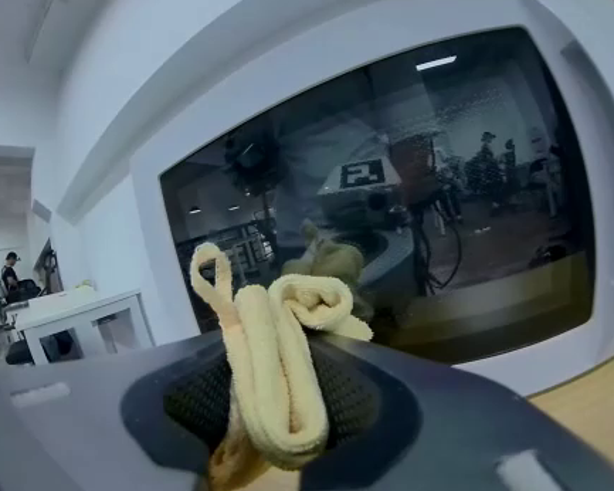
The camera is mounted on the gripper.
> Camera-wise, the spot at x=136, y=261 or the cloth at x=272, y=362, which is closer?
the cloth at x=272, y=362
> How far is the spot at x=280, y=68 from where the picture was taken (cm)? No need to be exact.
10 cm
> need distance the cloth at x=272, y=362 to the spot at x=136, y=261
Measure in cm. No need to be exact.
115 cm
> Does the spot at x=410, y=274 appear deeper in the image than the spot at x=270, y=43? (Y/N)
N
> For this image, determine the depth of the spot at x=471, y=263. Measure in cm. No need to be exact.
9 cm
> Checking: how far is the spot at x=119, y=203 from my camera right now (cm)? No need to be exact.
88 cm
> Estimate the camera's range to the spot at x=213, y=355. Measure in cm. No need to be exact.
8 cm
